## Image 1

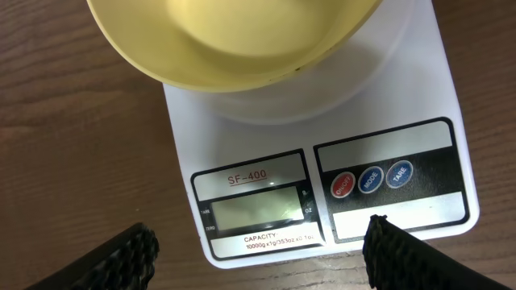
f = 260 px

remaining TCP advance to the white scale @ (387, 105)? 58 mm.
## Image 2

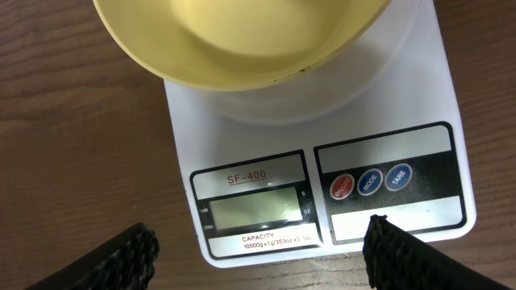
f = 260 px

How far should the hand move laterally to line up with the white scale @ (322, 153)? Right: 35 mm.
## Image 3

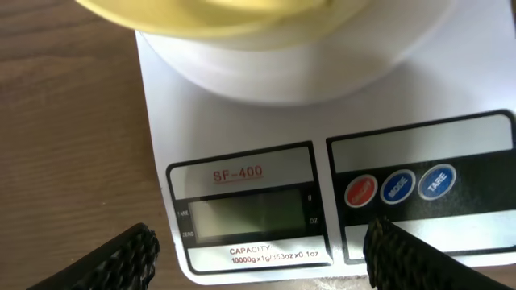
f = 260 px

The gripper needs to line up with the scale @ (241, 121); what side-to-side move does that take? Left: 7 mm.
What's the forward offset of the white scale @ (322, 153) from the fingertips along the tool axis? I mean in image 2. 54 mm.
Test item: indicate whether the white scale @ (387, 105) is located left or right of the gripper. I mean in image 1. Right.
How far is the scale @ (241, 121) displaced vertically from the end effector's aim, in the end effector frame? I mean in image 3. Up: 32 mm.
